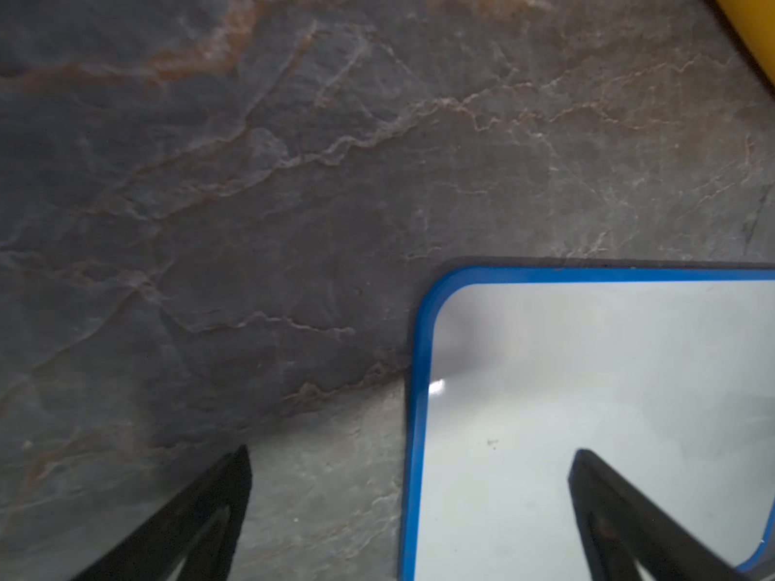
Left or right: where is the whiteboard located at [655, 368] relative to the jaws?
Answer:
right
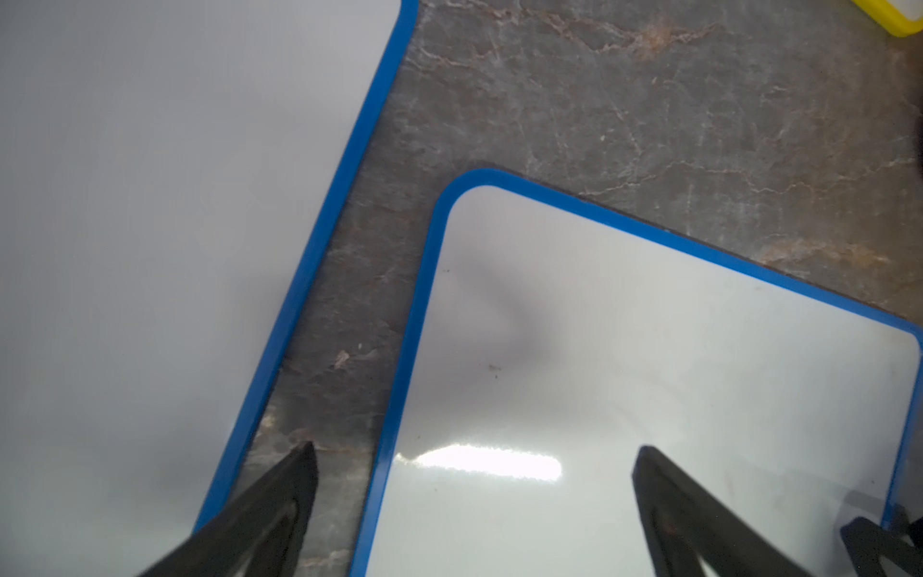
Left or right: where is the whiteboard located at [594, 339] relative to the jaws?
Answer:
right
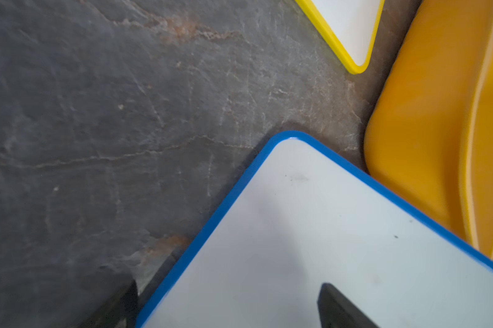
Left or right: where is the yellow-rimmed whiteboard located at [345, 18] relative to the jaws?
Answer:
right
